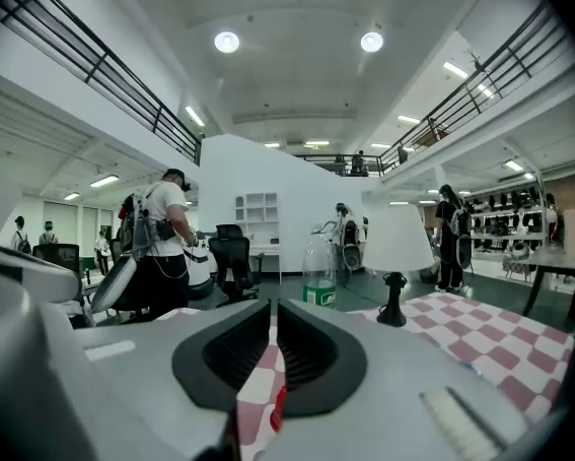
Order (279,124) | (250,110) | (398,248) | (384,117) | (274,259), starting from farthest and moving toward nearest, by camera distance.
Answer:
(279,124) > (250,110) > (384,117) > (274,259) > (398,248)

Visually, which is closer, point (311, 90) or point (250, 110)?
point (311, 90)

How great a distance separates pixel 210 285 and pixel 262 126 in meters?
6.248

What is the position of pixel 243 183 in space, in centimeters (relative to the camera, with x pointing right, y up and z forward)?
(-91.5, 100.0, 305.9)

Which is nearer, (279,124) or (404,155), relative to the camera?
(404,155)

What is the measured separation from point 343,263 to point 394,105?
4.793 metres

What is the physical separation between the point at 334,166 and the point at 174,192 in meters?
4.824

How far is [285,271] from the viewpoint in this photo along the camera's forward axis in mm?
3063

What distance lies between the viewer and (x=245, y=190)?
10.016 ft

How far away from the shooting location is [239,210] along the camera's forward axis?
3.007 m

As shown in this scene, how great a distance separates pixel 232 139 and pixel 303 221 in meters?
2.498

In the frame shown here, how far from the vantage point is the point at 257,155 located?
3.087 metres

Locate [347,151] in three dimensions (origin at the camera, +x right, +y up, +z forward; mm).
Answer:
(2980, 3803, 6793)

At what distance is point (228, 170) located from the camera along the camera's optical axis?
3072mm

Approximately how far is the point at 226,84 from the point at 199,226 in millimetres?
4424

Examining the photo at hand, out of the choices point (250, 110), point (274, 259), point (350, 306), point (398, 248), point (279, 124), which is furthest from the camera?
point (279, 124)

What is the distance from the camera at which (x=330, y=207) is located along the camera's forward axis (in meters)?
3.195

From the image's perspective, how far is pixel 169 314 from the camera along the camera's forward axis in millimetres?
425

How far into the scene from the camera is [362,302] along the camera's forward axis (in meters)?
1.869

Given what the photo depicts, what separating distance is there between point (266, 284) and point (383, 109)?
590.1 cm

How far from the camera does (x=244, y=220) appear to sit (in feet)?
9.786

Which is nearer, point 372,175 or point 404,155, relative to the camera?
point 404,155

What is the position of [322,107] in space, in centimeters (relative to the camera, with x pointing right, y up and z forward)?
(142.3, 459.4, 476.0)
